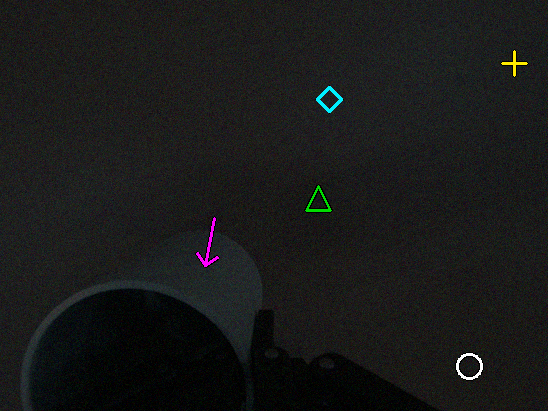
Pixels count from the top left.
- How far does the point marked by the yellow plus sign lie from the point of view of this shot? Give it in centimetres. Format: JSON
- {"estimate_cm": 26.5}
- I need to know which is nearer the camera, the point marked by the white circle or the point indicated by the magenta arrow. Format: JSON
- {"estimate": "point indicated by the magenta arrow"}
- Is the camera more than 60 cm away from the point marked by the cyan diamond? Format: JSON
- {"estimate": false}
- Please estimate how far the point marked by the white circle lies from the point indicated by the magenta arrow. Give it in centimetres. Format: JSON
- {"estimate_cm": 31.7}
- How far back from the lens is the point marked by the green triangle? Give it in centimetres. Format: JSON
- {"estimate_cm": 29.8}
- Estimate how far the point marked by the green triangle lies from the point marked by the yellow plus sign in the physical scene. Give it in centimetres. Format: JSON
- {"estimate_cm": 19.1}
